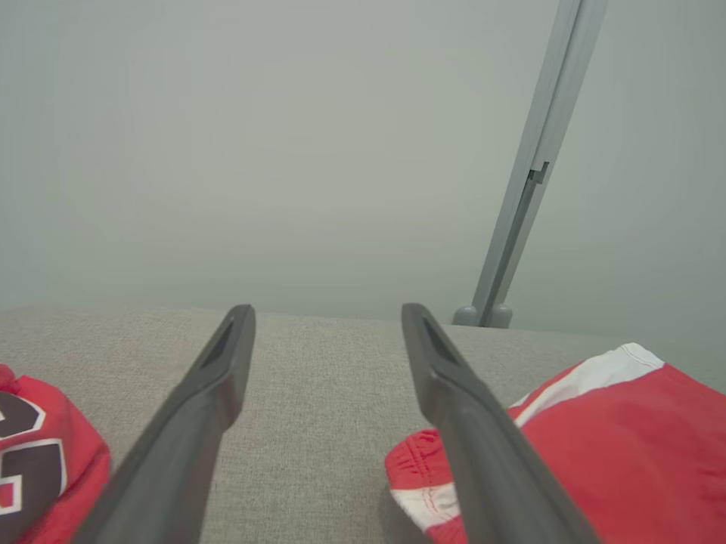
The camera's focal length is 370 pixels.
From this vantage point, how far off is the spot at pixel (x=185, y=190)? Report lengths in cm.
Estimated at 56.5 cm.
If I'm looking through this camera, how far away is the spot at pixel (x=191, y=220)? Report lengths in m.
Maybe 0.586 m.
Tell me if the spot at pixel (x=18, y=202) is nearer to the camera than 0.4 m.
No
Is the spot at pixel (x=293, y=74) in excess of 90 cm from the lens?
No
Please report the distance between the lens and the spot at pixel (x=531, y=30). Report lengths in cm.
Roughly 52.5 cm from the viewpoint.
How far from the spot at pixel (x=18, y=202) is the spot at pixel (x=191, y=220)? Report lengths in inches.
Somewhere around 10.8 in.
